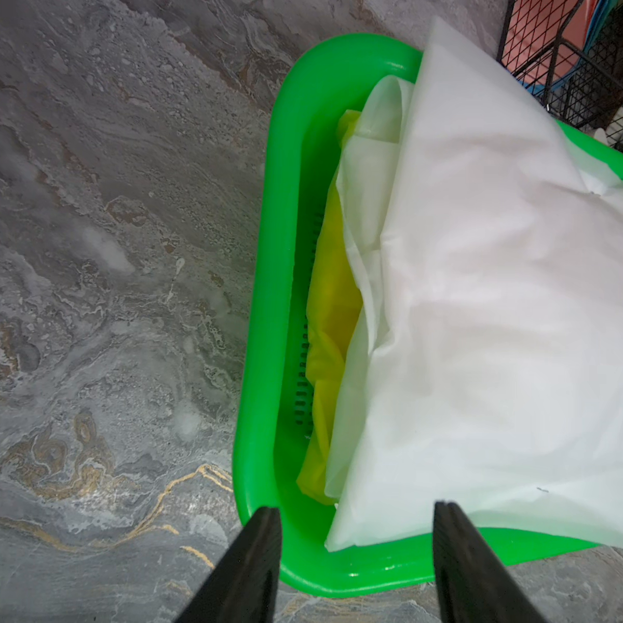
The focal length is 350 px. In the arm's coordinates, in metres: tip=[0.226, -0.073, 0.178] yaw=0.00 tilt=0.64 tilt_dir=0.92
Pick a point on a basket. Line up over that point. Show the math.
Basket: at (263, 351)
Spot straight below the gripper: (262, 397)
Gap right in the picture ≈ -0.015 m
Gap up in the picture ≈ 0.037 m
Picture right, in the arm's axes = (cos(yaw), sin(yaw)) = (cos(0.00), sin(0.00)) = (1.000, 0.000)
Picture up, in the arm's axes = (-sin(yaw), cos(yaw)) = (0.000, 1.000)
Move = gap right × picture right + gap up × picture up = -0.015 × (1.000, 0.000) + 0.037 × (0.000, 1.000) = (-0.015, 0.037) m
Target = tip + move = (0.226, -0.073) + (-0.015, 0.037) = (0.211, -0.036) m
Distance to move = √((-0.015)² + 0.037²) = 0.040 m
Lined up already (within 0.02 m)? 0.040 ≥ 0.02, so no
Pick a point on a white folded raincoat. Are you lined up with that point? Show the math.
White folded raincoat: at (541, 323)
Spot straight below the gripper: (262, 397)
Gap right in the picture ≈ 0.108 m
Gap up in the picture ≈ 0.048 m
Picture right, in the arm's axes = (cos(yaw), sin(yaw)) = (cos(0.00), sin(0.00)) = (1.000, 0.000)
Picture up, in the arm's axes = (-sin(yaw), cos(yaw)) = (0.000, 1.000)
Move = gap right × picture right + gap up × picture up = 0.108 × (1.000, 0.000) + 0.048 × (0.000, 1.000) = (0.108, 0.048) m
Target = tip + move = (0.226, -0.073) + (0.108, 0.048) = (0.334, -0.025) m
Distance to move = √(0.108² + 0.048²) = 0.118 m
Lined up (within 0.02 m)? 0.118 ≥ 0.02, so no
